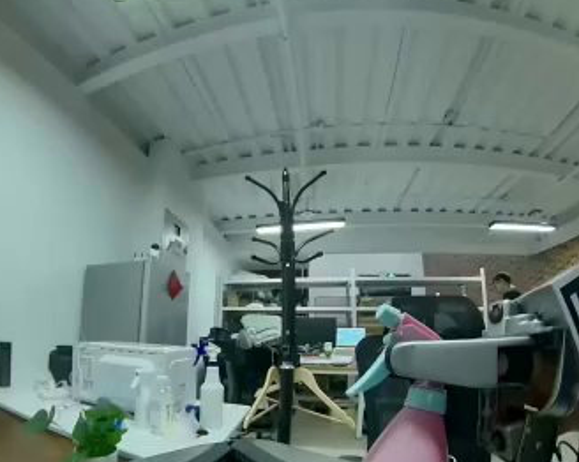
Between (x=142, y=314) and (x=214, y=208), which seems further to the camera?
(x=214, y=208)

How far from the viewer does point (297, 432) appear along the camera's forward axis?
7.162ft

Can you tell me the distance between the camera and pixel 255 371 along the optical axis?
1.750 metres

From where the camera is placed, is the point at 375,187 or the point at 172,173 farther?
the point at 375,187

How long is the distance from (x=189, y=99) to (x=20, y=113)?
1261 mm

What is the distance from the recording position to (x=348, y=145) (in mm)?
2756

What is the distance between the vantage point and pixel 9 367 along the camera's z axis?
2.221 ft

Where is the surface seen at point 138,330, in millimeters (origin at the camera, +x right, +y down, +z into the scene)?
(-807, 522, 1209)

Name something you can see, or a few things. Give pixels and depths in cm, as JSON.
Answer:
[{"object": "bottle", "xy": [412, 438], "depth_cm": 14.3}]

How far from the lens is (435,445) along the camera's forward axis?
5.40 inches

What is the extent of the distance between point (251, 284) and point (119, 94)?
284.7 cm

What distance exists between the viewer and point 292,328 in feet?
2.961

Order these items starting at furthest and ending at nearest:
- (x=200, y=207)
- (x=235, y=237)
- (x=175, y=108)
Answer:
(x=235, y=237), (x=200, y=207), (x=175, y=108)

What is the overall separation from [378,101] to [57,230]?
251.4 cm

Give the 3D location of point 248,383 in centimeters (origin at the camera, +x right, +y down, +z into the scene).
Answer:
(-26.6, 112.2, 174.4)

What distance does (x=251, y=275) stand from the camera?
379.9 centimetres

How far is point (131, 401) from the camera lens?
657 mm

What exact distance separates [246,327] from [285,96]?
1.799 m
